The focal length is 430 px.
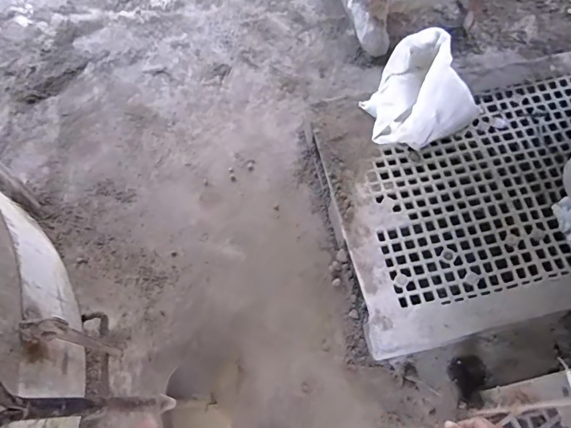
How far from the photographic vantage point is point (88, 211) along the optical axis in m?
1.74

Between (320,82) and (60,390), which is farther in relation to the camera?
(320,82)

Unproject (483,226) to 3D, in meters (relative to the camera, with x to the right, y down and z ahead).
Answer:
(0.697, 0.046, 1.500)

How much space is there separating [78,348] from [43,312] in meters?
0.13

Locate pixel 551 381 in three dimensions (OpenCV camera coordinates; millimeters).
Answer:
(653, 410, 1011)

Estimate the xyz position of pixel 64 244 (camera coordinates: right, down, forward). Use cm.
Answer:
(-82.8, 11.8, 164.5)

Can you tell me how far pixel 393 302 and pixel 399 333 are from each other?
3.89 inches

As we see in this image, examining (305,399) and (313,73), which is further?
(313,73)

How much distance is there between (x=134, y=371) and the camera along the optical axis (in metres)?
1.42

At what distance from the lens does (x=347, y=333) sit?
1461 mm

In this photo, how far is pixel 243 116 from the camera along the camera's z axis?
1.96 m

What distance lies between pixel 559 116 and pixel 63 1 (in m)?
2.47

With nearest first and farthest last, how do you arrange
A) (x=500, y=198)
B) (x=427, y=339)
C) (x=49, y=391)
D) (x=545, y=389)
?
(x=49, y=391) < (x=545, y=389) < (x=427, y=339) < (x=500, y=198)

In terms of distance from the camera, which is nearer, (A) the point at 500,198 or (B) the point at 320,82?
(A) the point at 500,198

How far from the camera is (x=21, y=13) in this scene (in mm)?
2377

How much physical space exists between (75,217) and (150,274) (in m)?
0.41

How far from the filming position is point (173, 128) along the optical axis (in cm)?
192.7

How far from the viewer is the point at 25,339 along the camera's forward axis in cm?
74.5

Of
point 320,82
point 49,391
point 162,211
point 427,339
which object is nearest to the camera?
point 49,391

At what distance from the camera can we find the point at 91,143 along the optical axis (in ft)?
6.33

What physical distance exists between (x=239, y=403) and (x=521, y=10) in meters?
2.26

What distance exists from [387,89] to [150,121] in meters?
1.07

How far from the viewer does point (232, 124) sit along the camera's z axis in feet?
6.36
